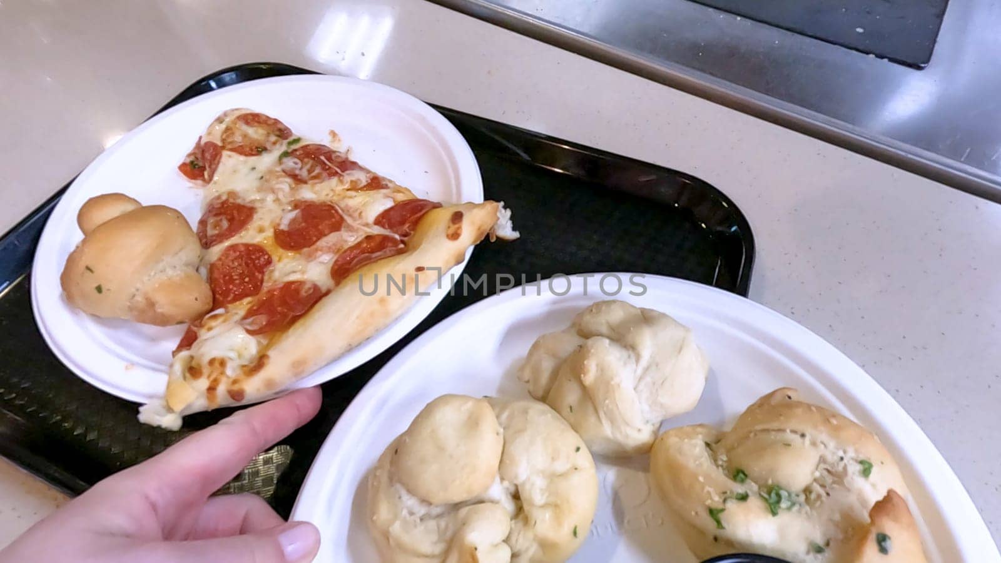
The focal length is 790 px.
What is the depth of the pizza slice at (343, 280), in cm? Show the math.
Edge pixels: (139, 417), (508, 214)
Physical span ≈ 20.9 cm
Apparent span = √((508 - 139)² + (417 - 214)²) = 421 px
Depth = focal length × physical span / apparent span = 790 × 20.9 / 421 = 39.2 cm
